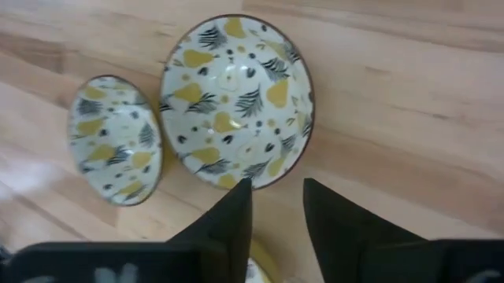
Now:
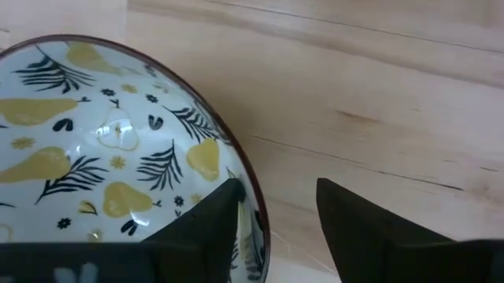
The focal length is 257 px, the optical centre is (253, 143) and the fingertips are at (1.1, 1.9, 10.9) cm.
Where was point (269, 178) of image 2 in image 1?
[323, 110]
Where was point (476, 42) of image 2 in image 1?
[449, 21]
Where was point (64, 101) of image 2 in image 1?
[208, 55]
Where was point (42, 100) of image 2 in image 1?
[200, 53]
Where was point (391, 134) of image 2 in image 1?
[398, 80]
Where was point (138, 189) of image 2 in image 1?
[234, 117]
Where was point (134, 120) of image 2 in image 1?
[238, 71]
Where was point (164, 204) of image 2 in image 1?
[249, 126]
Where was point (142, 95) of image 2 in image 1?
[247, 54]
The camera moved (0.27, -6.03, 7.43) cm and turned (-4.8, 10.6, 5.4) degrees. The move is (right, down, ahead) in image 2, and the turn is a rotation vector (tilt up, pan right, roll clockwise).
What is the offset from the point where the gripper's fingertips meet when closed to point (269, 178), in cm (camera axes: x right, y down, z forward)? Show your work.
In image 1: (323, 110)
Lens distortion: small
Without the rotation = (323, 110) rotated by (4.8, -10.6, -5.4) degrees = (270, 85)
Parallax in y = 85 - 178 = -93 px
Pixels from centre = 85 - 143 = -58 px
Depth = (focal length * move down - pixels from centre * move ahead) / parallax = (257 * (-6.03) - (-58) * 7.43) / (-93) = (-1549.71 - (-430.94)) / (-93) = -1118.77 / (-93) = 12.0 cm
Right of the camera = (x - centre x) * depth / focal length = (269 - 253) * 12.0 / 257 = 0.7 cm
Down from the camera = (y - centre y) * depth / focal length = (178 - 143) * 12.0 / 257 = 1.6 cm
Offset = (right, down, depth) - fingertips = (0.7, 1.6, 12.0) - (1.1, 1.9, 10.9) = (-0.4, -0.3, 1.1) cm
Between the fingers? maybe
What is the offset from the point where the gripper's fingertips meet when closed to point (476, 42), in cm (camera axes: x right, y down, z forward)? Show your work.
In image 1: (449, 21)
Lens distortion: small
Without the rotation = (449, 21) rotated by (4.8, -10.6, -5.4) degrees = (377, -6)
Parallax in x = 377 - 476 = -99 px
Pixels from centre = 377 - 253 = 124 px
Depth = (focal length * move right - pixels from centre * move ahead) / parallax = (257 * 0.27 - 124 * 7.43) / (-99) = (69.39 - 921.32) / (-99) = -851.93 / (-99) = 8.6 cm
Right of the camera = (x - centre x) * depth / focal length = (476 - 253) * 8.6 / 257 = 7.5 cm
Down from the camera = (y - centre y) * depth / focal length = (42 - 143) * 8.6 / 257 = -3.4 cm
Offset = (right, down, depth) - fingertips = (7.5, -3.4, 8.6) - (1.1, 1.9, 10.9) = (6.4, -5.3, -2.3) cm
Between the fingers? no
